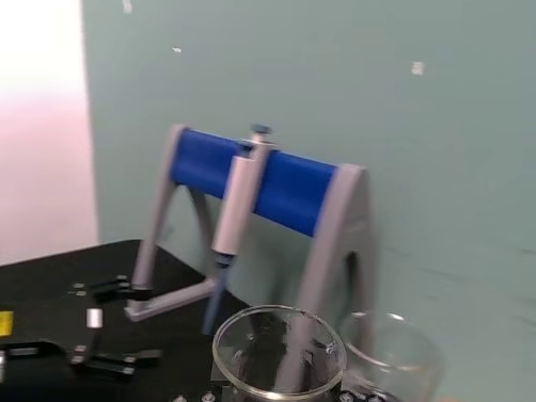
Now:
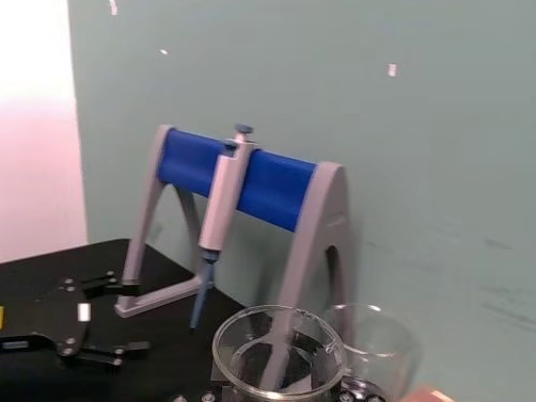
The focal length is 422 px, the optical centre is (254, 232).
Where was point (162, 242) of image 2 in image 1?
[174, 244]
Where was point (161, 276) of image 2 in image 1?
[173, 279]
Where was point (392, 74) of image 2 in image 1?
[416, 71]
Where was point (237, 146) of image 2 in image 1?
[254, 147]
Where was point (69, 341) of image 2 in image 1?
[79, 349]
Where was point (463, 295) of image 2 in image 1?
[491, 306]
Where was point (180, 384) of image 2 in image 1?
[192, 391]
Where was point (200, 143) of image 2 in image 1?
[214, 143]
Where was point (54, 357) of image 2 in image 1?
[64, 365]
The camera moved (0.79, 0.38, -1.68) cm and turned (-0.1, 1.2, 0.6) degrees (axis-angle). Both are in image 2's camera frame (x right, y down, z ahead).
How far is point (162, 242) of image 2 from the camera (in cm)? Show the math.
Same point in image 1: (174, 244)
Lens distortion: small
With the camera's turn undone = (174, 244) rotated by (0.1, -1.2, -0.6) degrees = (165, 244)
Disparity in x = 165 - 162 = 3 px, too small to triangulate
Estimated depth ~ 83.2 cm
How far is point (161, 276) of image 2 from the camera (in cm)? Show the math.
Same point in image 1: (173, 279)
Lens distortion: small
With the camera's turn undone = (173, 279) rotated by (0.1, -1.2, -0.6) degrees = (164, 279)
Disparity in x = 164 - 161 = 3 px, too small to triangulate
Estimated depth ~ 74.4 cm
